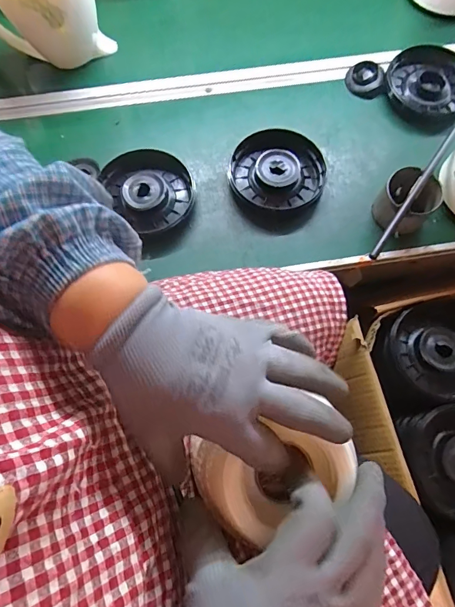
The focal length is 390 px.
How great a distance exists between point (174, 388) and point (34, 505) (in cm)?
8.6

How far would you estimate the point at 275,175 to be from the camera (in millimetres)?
549

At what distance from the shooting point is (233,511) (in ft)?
0.867

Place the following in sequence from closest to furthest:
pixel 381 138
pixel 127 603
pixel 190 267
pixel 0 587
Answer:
pixel 0 587 → pixel 127 603 → pixel 190 267 → pixel 381 138

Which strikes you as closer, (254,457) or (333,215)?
(254,457)

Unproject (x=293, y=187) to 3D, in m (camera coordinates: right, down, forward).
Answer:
(0.094, -0.166, 0.554)

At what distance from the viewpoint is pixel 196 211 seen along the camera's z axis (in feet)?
1.828

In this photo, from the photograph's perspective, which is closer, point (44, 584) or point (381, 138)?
point (44, 584)

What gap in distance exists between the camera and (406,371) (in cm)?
54.7

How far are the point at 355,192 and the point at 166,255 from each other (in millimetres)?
290

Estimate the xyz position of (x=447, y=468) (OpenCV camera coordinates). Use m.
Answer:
(0.280, 0.210, 0.494)

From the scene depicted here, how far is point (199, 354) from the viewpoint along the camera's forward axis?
0.769 ft

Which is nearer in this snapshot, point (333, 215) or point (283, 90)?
point (333, 215)

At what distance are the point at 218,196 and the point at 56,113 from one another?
28.4cm

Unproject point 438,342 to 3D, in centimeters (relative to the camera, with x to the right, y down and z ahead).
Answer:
(29.9, 5.5, 54.8)

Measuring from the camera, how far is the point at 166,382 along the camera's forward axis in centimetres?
22.3

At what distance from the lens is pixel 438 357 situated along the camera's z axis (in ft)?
1.783

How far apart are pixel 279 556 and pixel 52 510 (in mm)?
125

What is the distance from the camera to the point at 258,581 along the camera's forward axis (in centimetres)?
21.4

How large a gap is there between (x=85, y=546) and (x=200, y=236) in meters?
0.408

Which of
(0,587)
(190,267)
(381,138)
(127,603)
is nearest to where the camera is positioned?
(0,587)

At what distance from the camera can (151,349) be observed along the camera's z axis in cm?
22.6

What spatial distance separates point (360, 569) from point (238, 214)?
439 millimetres
